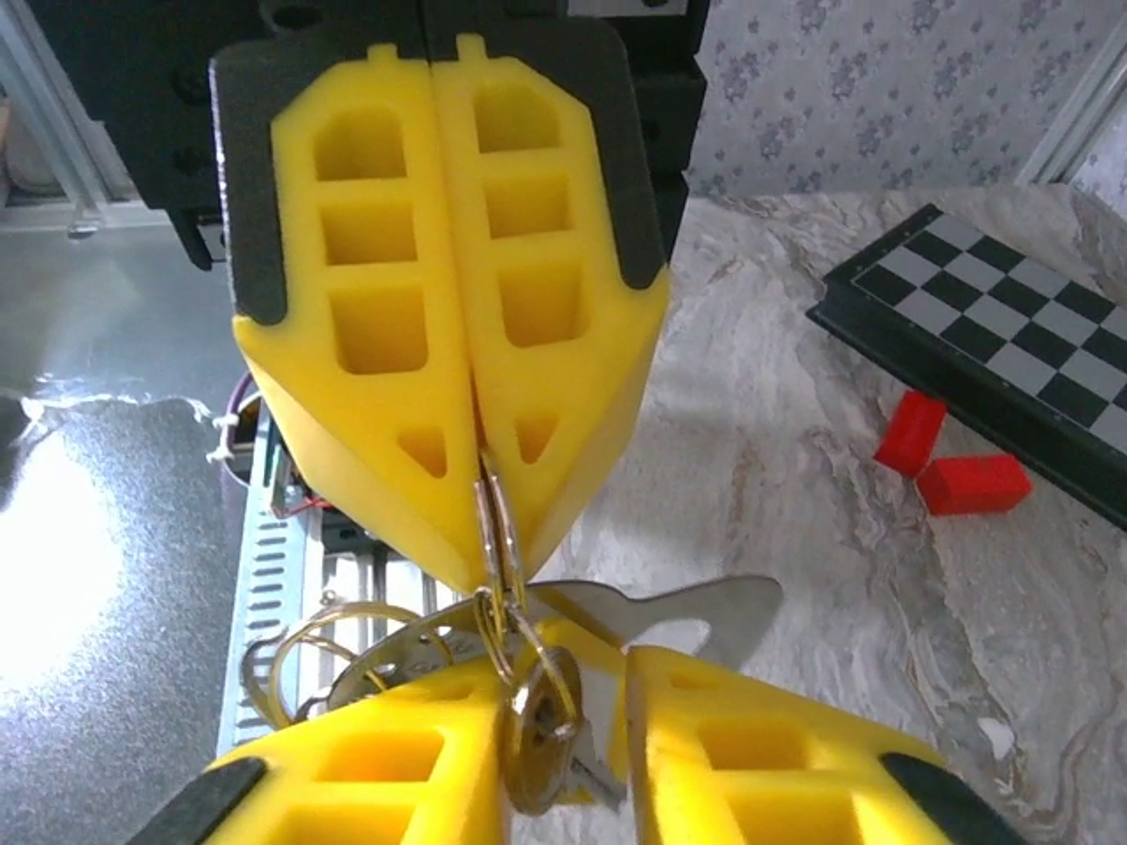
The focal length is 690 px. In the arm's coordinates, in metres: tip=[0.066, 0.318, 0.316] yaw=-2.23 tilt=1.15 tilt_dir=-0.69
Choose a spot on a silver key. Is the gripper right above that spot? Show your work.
Silver key: pixel (543, 731)
Spot straight below the gripper: (573, 683)
Gap right in the image: about -0.004 m
Gap up in the image: about -0.009 m
Image right, in the arm's axes = (cos(yaw), sin(yaw)) = (cos(-2.23), sin(-2.23)) = (-0.612, -0.790)
Image up, in the arm's axes = (-sin(yaw), cos(yaw)) = (0.790, -0.612)
Move = gap right * image right + gap up * image up = -0.004 * (-0.612, -0.790) + (-0.009) * (0.790, -0.612) = (-0.005, 0.009) m
Goal = tip + move = (0.066, 0.318) + (-0.005, 0.009) = (0.061, 0.327) m
Distance to move = sqrt((-0.005)^2 + 0.009^2) = 0.010 m
Lined up (within 0.02 m)? 0.010 < 0.02, so yes
